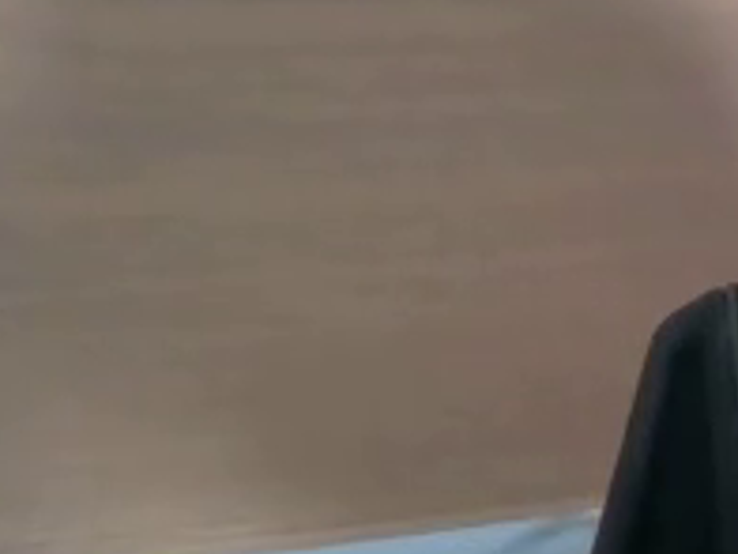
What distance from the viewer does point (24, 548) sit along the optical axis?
0.658 ft

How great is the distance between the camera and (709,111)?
252mm

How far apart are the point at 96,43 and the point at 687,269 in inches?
4.45

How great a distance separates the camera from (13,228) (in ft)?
0.726

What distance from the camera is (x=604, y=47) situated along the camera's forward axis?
25.4cm

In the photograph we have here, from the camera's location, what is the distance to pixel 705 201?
0.243 meters

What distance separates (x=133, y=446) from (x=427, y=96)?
0.085 metres

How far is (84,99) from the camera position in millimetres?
233

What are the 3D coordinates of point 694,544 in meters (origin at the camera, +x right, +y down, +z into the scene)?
(0.024, 0.020, 0.088)

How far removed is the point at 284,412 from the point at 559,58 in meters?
0.092

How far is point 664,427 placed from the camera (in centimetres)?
9.8

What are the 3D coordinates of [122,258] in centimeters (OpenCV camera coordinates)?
(-3.9, -0.2, 22.2)

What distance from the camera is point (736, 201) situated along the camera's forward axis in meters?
0.243

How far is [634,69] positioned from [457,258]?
0.059 metres

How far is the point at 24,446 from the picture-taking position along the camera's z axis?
0.207m

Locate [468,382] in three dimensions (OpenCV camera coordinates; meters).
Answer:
(0.018, 0.019, 0.221)

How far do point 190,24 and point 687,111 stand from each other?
96 millimetres
